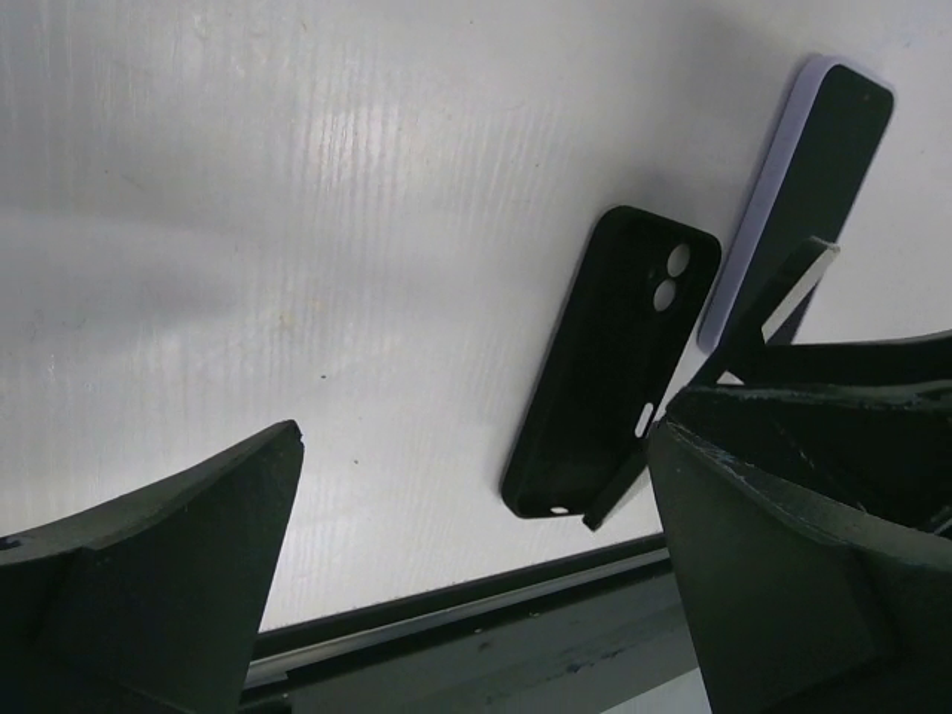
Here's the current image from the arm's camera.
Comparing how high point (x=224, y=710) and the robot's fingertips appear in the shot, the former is lower.
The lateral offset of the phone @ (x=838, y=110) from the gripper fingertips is 16.7 centimeters right.
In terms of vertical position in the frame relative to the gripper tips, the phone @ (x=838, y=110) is further up.
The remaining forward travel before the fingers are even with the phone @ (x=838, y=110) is 18.0 centimeters.
